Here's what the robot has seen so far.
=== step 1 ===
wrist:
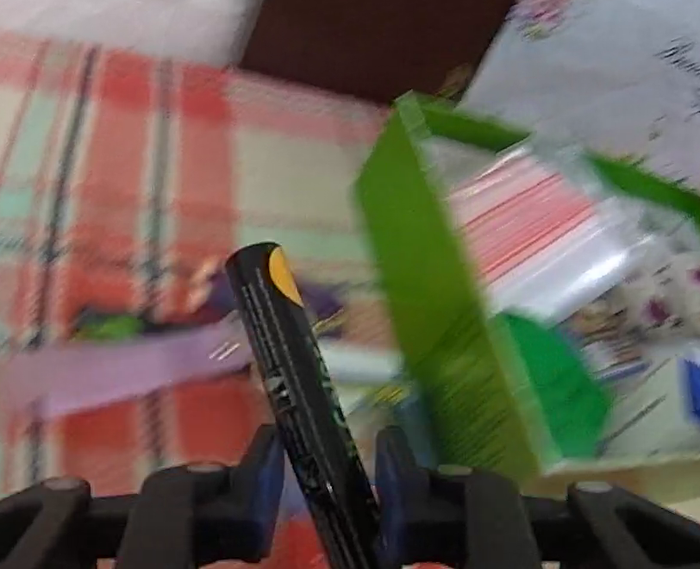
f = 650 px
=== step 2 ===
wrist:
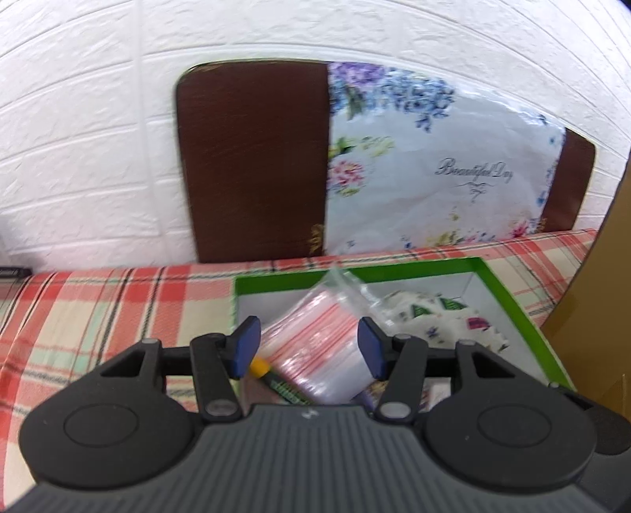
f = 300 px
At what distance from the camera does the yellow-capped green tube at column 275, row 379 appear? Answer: Approximately 20 centimeters.
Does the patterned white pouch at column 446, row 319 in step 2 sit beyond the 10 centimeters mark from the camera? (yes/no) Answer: Yes.
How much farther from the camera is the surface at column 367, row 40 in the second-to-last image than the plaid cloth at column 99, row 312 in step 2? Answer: 14 centimeters.
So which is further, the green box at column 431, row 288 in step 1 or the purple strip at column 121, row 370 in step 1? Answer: The green box.
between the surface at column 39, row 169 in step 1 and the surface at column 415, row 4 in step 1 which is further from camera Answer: The surface at column 415, row 4 in step 1.
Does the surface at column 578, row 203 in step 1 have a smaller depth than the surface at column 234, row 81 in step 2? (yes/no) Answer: No.
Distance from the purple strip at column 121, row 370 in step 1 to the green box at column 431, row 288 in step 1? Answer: Approximately 13 centimeters.
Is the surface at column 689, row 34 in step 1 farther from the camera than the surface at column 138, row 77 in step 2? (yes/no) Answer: Yes.
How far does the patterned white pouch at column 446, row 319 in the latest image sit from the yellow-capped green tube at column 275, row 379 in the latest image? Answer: Approximately 15 centimeters.
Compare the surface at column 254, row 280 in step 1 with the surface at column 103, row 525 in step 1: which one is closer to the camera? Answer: The surface at column 103, row 525 in step 1.
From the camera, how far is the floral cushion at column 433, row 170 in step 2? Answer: Approximately 36 centimeters.
